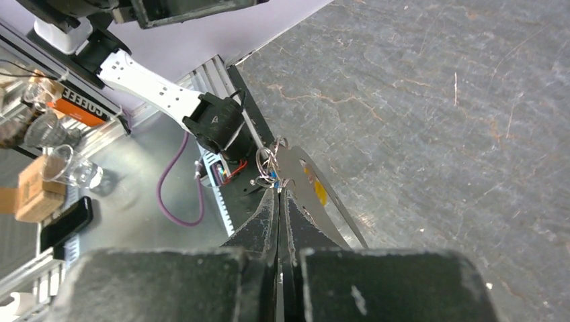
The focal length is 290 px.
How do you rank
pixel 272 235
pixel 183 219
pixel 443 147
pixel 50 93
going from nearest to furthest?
pixel 272 235, pixel 443 147, pixel 183 219, pixel 50 93

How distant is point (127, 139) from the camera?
0.73 meters

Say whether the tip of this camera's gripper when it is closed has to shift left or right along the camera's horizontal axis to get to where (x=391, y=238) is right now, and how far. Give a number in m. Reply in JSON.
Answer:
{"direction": "right", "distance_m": 0.160}

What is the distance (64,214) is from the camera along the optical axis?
679 mm

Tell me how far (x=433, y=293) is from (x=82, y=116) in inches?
36.46

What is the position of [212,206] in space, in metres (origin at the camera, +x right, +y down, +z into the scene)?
(-0.137, 0.086, 0.554)

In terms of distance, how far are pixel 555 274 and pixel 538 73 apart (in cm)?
30.3

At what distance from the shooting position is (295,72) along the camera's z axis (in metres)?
0.63

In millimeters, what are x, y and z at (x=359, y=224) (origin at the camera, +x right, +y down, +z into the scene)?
(117, 97, 446)

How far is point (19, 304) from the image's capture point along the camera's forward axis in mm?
599

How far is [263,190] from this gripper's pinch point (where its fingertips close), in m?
0.38

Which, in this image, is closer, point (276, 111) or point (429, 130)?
point (429, 130)

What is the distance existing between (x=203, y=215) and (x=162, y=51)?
42.4 cm

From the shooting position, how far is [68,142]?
2.601 ft

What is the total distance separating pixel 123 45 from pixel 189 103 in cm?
18.1

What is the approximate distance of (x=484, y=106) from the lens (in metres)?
0.46

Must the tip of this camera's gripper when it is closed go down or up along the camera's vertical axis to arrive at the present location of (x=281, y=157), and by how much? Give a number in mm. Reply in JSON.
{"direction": "up", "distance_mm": 20}

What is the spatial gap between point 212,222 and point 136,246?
0.573ft

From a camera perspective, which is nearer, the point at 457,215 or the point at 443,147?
the point at 457,215

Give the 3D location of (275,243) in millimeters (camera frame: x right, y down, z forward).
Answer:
(-2, 23, 83)

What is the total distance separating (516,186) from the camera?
395 mm

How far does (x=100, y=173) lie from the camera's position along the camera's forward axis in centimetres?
69.4

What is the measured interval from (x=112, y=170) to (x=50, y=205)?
16.8 cm

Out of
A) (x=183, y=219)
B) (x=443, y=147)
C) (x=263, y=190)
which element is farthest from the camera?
(x=183, y=219)

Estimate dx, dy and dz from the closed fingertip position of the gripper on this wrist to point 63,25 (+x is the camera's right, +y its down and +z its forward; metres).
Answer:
(-0.229, -0.161, 0.151)

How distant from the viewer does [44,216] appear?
0.70 m

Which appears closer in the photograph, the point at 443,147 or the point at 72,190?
the point at 443,147
